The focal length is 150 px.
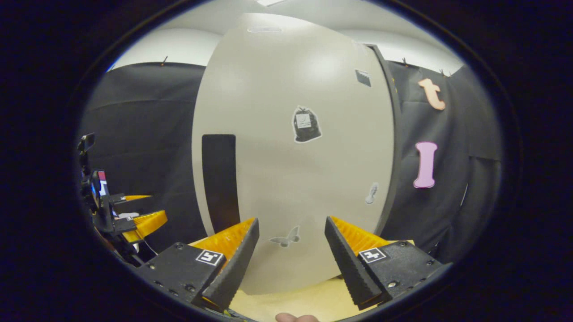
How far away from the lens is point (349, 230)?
0.357 ft

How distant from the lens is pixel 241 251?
3.39 inches

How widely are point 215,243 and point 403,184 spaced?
2.924 feet

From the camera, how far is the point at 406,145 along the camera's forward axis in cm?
62.9

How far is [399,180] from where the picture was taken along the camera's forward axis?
24.95 inches

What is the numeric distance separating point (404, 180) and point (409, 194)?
106 mm

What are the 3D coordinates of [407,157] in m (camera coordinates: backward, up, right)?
(-0.621, 0.046, 0.691)

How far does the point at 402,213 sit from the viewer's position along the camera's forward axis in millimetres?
593

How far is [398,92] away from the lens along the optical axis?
646 millimetres

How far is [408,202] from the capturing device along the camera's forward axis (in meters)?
0.585

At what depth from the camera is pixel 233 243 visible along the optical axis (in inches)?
3.64

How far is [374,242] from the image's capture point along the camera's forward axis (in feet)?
0.267

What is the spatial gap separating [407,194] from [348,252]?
834mm

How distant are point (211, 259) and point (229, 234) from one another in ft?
0.158

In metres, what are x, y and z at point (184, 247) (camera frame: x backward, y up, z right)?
(-0.062, -0.065, -0.071)

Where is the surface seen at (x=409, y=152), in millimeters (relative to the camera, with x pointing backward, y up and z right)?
(-618, 79, 707)
